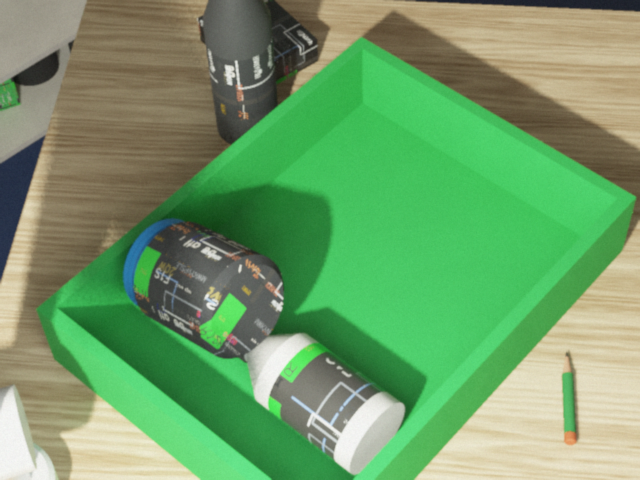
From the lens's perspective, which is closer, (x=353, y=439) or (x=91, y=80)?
(x=353, y=439)

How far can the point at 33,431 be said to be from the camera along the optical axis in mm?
1049

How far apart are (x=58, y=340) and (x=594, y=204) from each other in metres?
0.46

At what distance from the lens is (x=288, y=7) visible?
1343mm

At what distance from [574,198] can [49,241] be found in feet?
1.53

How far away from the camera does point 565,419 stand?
1.03m

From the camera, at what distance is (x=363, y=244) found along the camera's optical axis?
1150mm

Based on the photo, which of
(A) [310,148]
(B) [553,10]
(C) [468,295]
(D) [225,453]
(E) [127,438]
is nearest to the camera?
(D) [225,453]

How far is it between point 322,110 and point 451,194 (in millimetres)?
142

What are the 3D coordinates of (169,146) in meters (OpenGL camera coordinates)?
(-0.143, 0.089, -1.232)

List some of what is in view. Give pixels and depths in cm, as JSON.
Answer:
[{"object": "jar", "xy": [204, 287], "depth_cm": 96.7}]

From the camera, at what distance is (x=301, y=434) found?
3.306 ft

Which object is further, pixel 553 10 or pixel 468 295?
pixel 553 10

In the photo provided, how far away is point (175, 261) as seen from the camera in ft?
3.26

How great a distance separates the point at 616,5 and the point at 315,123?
145.6 centimetres

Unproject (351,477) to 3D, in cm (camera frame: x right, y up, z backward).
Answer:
(2.5, -18.5, -101.3)

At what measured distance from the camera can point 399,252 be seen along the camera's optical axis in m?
1.14

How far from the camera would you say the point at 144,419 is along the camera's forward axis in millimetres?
1018
